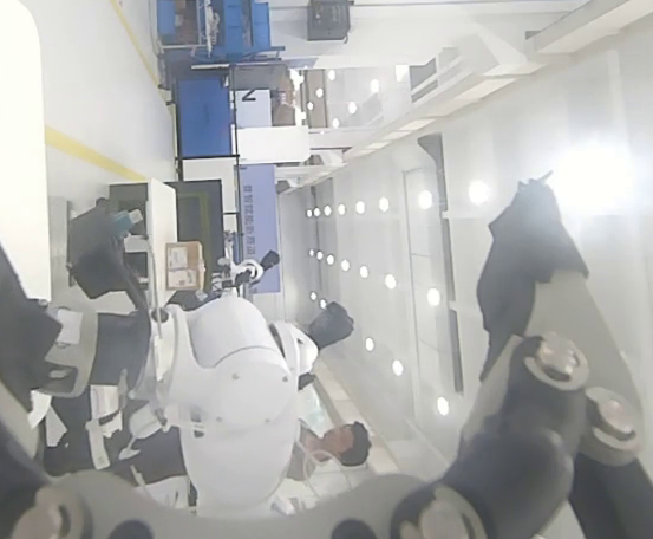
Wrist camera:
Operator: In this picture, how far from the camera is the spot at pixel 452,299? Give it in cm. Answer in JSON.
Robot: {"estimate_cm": 653.0}
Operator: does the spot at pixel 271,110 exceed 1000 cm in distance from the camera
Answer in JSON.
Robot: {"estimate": false}
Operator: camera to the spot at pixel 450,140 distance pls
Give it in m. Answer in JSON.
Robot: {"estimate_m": 6.494}
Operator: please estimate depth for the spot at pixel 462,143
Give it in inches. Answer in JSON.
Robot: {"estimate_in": 249.1}
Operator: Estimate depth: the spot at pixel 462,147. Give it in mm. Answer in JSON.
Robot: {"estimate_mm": 6333}
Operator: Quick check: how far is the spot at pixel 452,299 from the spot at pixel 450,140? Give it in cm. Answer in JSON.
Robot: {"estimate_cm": 189.8}
